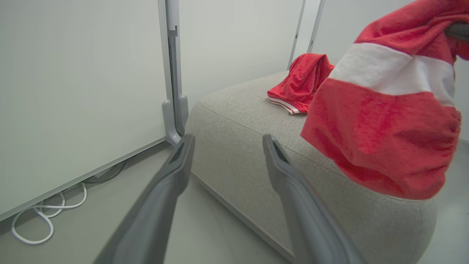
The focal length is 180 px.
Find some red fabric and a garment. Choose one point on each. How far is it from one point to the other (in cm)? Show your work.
Red fabric: at (311, 68), depth: about 36.2 cm
Garment: at (383, 123), depth: about 15.0 cm
Gap across the image: about 11.9 cm
Depth gap = 36.2 - 15.0 = 21.2 cm
Straight-line distance = sqrt(gap across the image^2 + depth gap^2) = sqrt(11.9^2 + 21.2^2) = 24.3 cm
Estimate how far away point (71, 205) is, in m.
0.534
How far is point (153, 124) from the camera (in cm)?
69.4
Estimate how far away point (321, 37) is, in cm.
125.0
